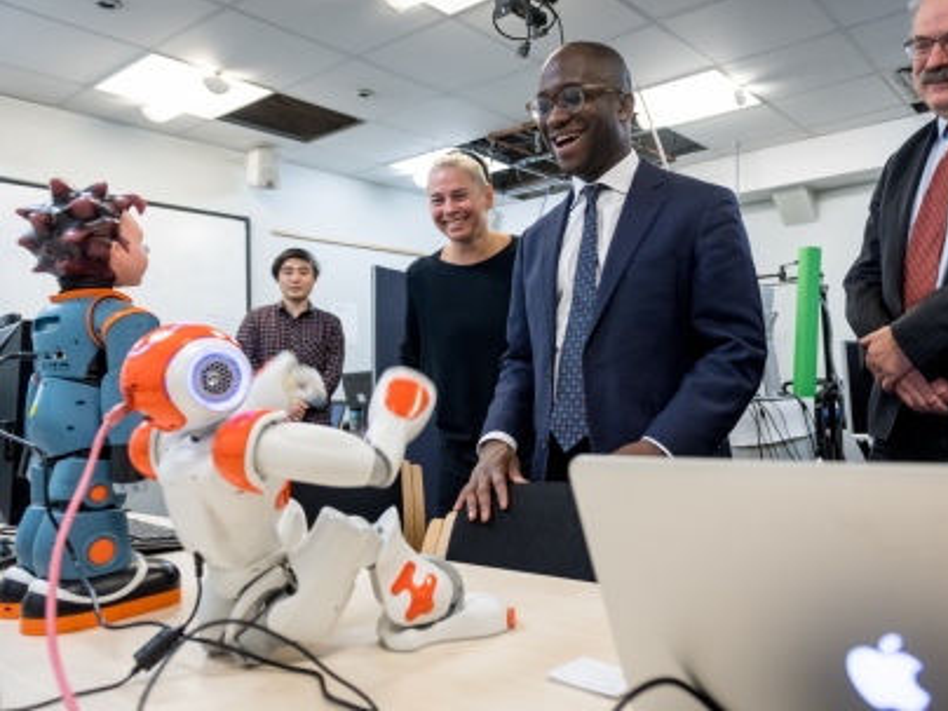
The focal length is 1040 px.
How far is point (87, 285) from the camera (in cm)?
136.3
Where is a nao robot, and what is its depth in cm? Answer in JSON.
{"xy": [256, 517], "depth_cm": 109.2}
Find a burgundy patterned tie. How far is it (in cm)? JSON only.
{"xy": [932, 224], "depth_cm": 163.5}
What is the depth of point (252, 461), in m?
1.03
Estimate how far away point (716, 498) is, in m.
0.80
